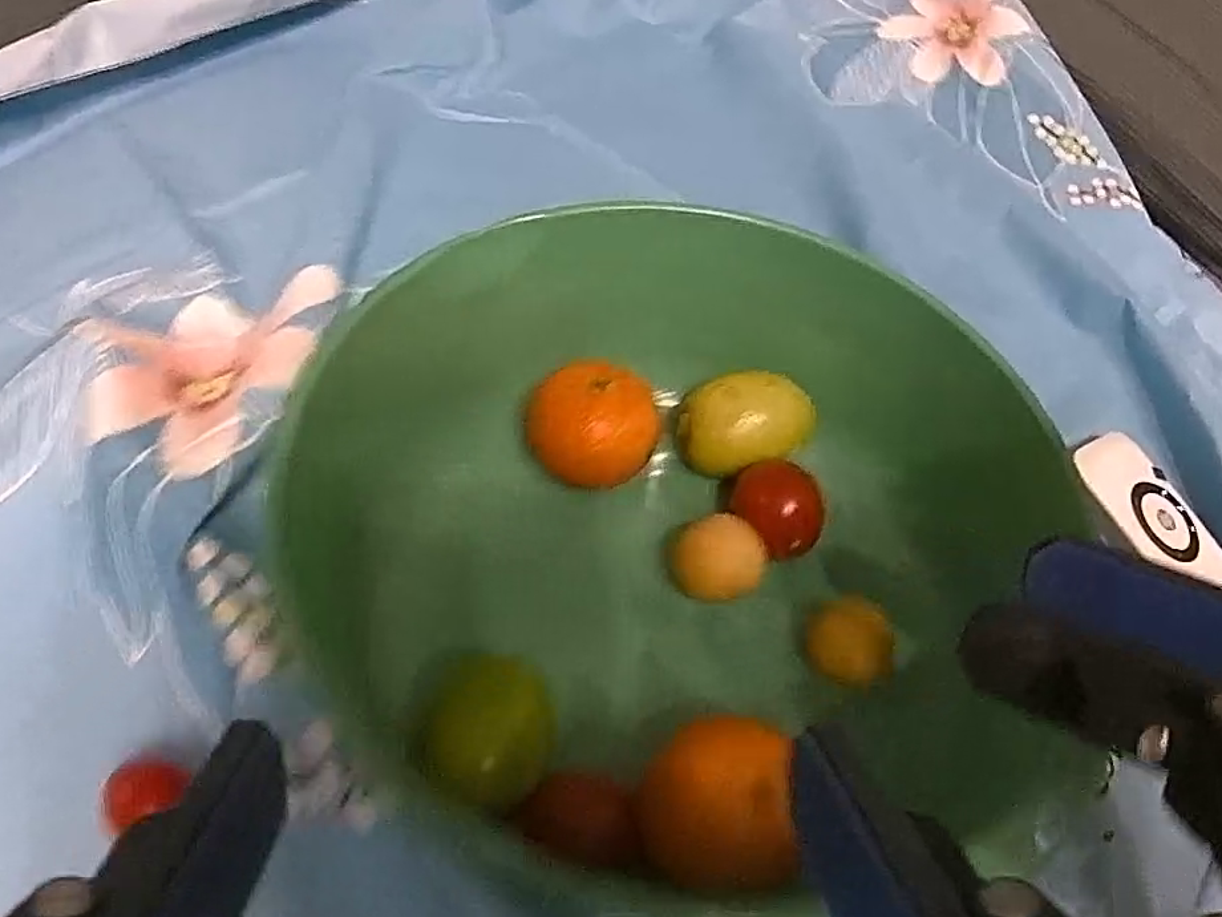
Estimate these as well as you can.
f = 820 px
**Question:** Quick one: tapping the green round fruit at x=489, y=728 to move it nearer the red tomato at x=779, y=507. right or left side, as seen in the image?
a) left b) right
**Answer:** a) left

**Question:** Suppose the green round plastic bowl at x=413, y=507 gets bumped rightward in the photo. Does that move it toward the centre?
a) no b) yes
**Answer:** b) yes

**Question:** Starting at the green round fruit at x=489, y=728 and applying the offset to the larger orange at x=719, y=799 twice, on which side of the larger orange at x=719, y=799 do you land, right or left?
a) left b) right
**Answer:** b) right

**Question:** Slicing the image top to bottom at a point between the orange mandarin at x=593, y=423 and the small yellow-orange fruit at x=848, y=642, would the orange mandarin at x=593, y=423 be in the left or right half?
a) right b) left
**Answer:** b) left

